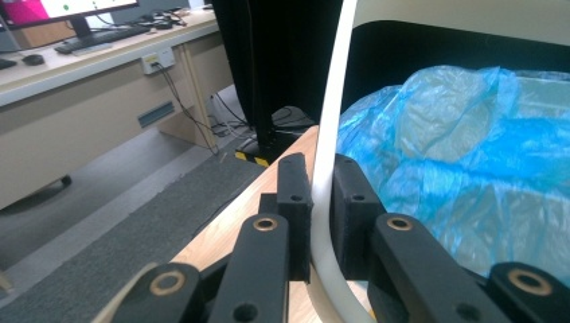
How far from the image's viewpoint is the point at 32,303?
110.9 centimetres

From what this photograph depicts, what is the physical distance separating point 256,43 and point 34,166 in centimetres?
108.9

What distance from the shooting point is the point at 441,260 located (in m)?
0.06

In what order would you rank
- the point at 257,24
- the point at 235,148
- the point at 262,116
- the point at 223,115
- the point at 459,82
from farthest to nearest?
the point at 223,115
the point at 235,148
the point at 262,116
the point at 257,24
the point at 459,82

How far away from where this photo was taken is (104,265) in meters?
1.22

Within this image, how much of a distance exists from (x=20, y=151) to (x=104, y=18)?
92.8 centimetres

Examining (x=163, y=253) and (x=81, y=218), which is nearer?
(x=163, y=253)

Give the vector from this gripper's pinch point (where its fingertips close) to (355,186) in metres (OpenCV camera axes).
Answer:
(0.010, 0.000, -0.030)

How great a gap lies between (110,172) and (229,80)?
91.7 cm

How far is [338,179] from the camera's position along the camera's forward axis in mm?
88

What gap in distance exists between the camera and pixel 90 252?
4.211 feet

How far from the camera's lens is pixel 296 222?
79 mm

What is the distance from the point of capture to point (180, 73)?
1.55 meters

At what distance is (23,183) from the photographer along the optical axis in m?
1.14

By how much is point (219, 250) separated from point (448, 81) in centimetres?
42.4

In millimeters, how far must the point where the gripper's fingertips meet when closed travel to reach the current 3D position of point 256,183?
539

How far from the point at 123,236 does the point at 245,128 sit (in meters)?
1.02

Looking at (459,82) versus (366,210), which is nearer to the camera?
(366,210)

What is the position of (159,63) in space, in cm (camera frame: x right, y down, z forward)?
(-61.9, -47.6, 142.1)

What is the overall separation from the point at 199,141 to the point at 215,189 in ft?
1.57

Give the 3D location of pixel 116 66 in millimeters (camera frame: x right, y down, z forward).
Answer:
(-742, -414, 1268)

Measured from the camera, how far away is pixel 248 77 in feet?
5.07

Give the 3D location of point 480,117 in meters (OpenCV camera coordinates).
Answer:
(0.169, -0.038, 0.253)

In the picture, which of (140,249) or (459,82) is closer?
(459,82)

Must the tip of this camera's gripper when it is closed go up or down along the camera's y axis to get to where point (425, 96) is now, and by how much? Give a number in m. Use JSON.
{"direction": "up", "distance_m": 0.068}

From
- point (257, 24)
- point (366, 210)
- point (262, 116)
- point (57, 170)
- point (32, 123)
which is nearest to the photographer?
point (366, 210)

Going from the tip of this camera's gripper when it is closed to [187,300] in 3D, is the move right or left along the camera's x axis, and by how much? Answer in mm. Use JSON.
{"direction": "left", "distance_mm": 28}
